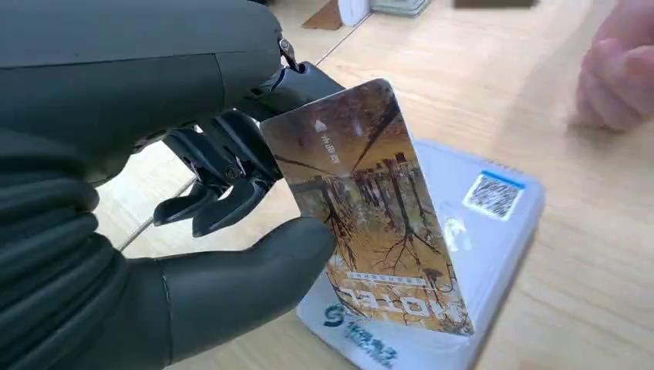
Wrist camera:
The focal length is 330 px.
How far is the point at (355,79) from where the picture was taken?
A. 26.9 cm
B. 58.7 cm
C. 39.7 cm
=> A
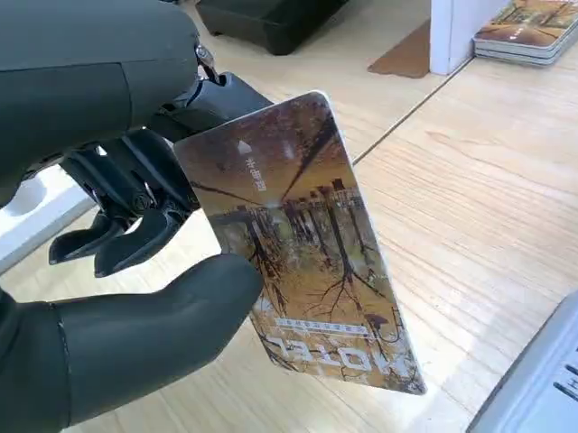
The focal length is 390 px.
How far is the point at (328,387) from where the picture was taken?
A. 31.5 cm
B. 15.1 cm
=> B
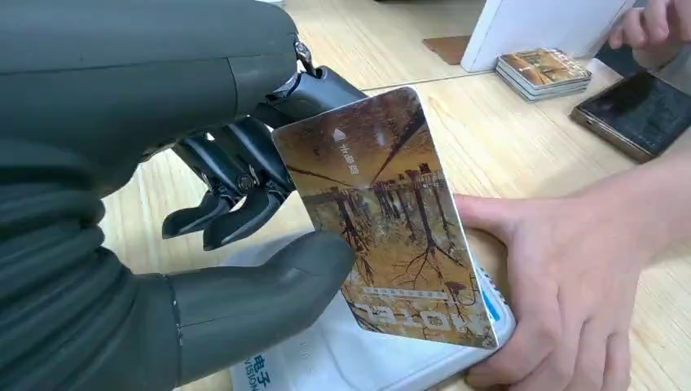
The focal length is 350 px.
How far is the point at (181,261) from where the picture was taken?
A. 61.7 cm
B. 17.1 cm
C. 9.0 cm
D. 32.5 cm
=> B
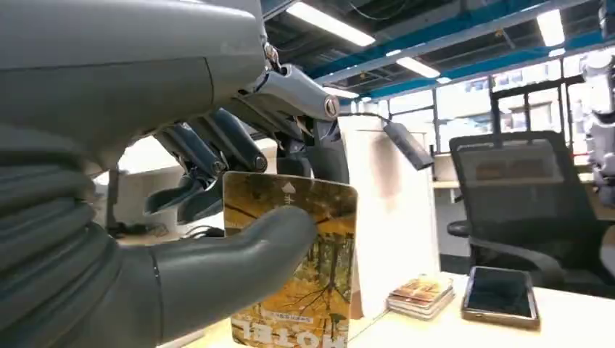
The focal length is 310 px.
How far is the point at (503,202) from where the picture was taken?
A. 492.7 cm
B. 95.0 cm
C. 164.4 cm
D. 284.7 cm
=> B
